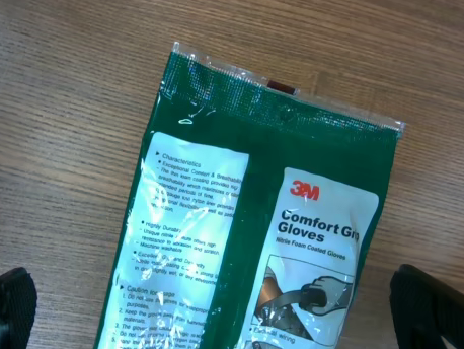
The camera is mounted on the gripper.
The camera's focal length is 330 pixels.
(1) Identify whether the packet at x=261, y=181 is left or right of the gripper in the image.
Solution: right
(2) Say the depth of the packet at x=261, y=181. [m]
Solution: 0.171
